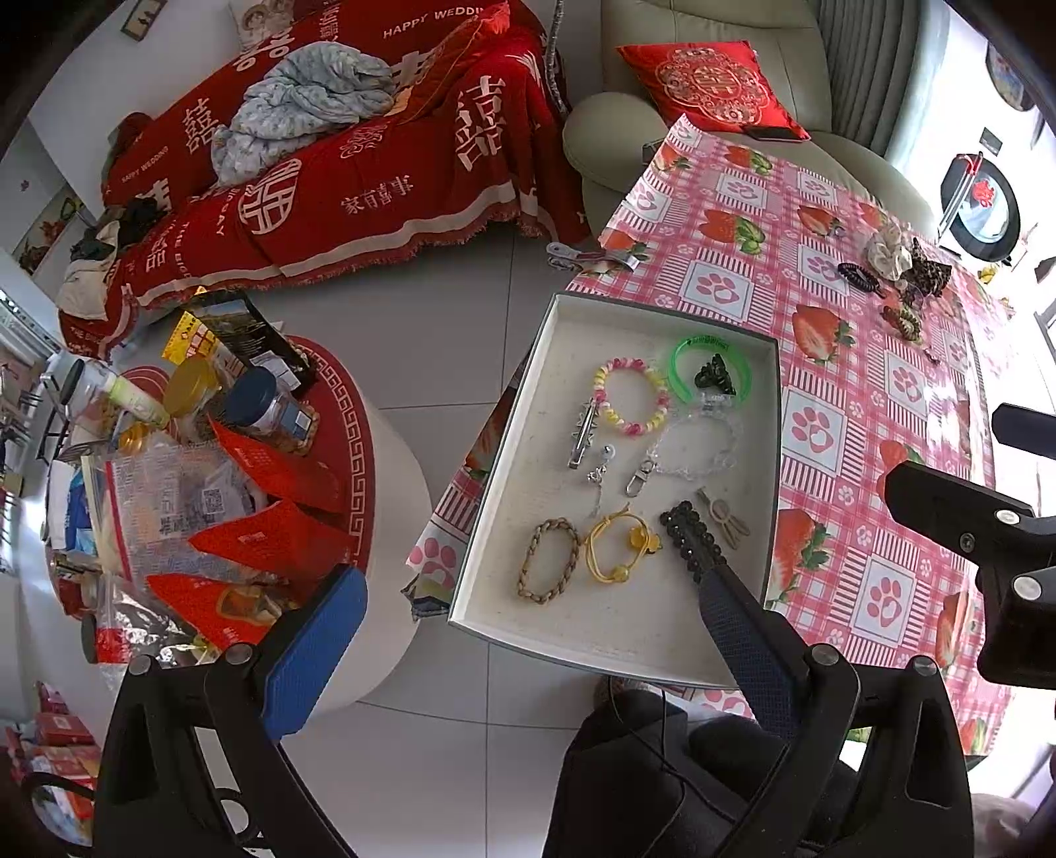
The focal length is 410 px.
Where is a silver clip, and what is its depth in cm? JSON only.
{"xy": [647, 466], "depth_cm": 30.9}
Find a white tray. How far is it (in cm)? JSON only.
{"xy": [643, 627], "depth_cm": 26.6}
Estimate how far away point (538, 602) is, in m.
0.28
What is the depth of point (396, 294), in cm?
114.3
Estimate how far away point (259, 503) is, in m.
0.46
